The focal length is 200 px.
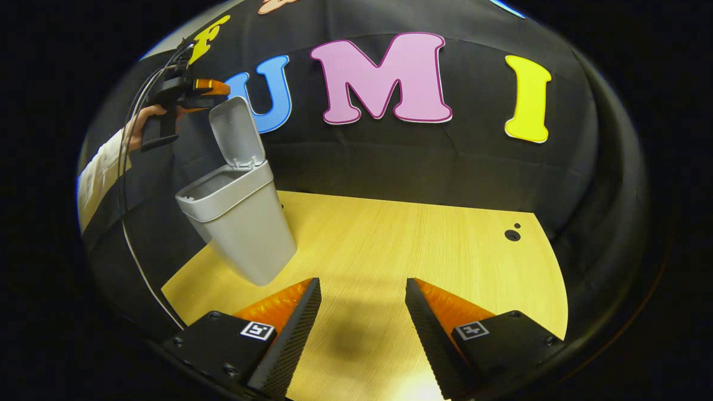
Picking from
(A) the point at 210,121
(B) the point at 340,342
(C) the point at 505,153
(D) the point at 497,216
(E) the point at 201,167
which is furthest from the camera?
(E) the point at 201,167

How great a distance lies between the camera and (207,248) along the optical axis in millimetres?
512

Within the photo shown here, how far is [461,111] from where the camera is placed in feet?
1.238

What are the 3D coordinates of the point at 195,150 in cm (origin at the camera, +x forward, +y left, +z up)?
(55.0, 65.3, 23.8)

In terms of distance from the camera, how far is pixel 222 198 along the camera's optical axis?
0.280 metres

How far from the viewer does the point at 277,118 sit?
541 millimetres

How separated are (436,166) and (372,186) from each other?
9.00 inches

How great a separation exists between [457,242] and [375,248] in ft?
0.749

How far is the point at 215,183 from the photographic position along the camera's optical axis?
421 mm

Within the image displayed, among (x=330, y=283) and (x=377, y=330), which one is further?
(x=330, y=283)

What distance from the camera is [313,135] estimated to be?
1.863 ft

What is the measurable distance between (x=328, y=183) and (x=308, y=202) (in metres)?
0.113

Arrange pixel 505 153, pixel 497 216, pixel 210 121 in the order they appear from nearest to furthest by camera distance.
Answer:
pixel 210 121 → pixel 505 153 → pixel 497 216

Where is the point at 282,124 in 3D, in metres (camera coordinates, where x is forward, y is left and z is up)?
(0.558, 0.243, 0.286)

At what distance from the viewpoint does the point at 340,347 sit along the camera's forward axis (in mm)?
253

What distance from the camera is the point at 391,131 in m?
0.486

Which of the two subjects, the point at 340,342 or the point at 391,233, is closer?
the point at 340,342

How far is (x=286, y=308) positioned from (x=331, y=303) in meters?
0.303

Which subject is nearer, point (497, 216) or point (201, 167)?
point (497, 216)

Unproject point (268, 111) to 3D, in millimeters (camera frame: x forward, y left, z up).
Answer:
(527, 291, 338)

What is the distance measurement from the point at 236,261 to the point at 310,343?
0.807 feet

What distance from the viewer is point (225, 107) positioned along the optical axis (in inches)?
12.52

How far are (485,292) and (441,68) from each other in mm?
590
